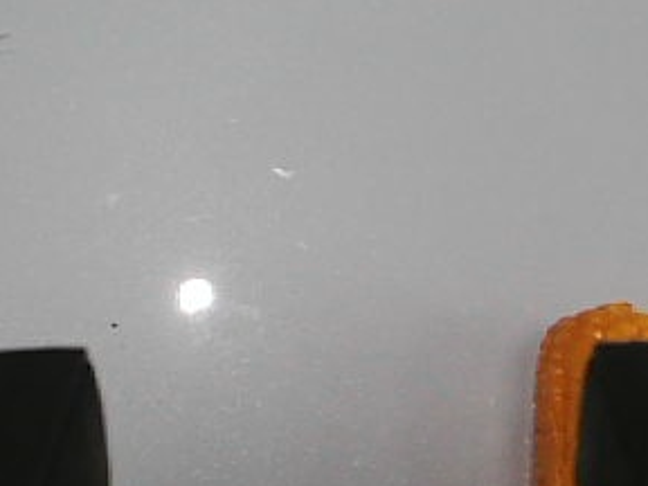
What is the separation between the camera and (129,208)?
1.364ft

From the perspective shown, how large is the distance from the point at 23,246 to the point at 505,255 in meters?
0.175

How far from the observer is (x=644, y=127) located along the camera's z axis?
0.422m

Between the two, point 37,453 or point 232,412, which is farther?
point 232,412

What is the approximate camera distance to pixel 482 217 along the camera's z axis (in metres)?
0.404

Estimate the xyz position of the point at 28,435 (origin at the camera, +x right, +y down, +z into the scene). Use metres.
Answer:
(-0.026, 0.017, 0.099)

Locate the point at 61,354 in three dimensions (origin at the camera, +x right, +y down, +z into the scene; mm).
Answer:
(-26, 11, 111)

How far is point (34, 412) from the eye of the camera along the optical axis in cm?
10.2

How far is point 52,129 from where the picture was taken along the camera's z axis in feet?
1.439

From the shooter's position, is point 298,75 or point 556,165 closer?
point 556,165

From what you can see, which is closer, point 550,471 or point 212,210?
point 550,471

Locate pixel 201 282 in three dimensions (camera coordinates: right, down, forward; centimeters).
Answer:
(-4.4, 1.4, 39.6)

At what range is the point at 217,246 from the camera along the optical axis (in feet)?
1.326

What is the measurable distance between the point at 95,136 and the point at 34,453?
1.151ft

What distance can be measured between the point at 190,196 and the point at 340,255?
0.063 m

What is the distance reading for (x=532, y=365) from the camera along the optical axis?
0.371 metres

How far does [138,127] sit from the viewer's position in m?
0.437

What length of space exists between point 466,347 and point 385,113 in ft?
0.346

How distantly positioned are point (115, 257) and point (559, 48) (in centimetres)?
19.6

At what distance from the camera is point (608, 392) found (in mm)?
107

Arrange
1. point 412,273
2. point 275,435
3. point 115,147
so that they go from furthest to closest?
point 115,147 → point 412,273 → point 275,435

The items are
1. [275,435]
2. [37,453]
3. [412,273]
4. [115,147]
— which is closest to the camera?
[37,453]

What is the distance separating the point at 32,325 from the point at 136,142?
0.276 ft
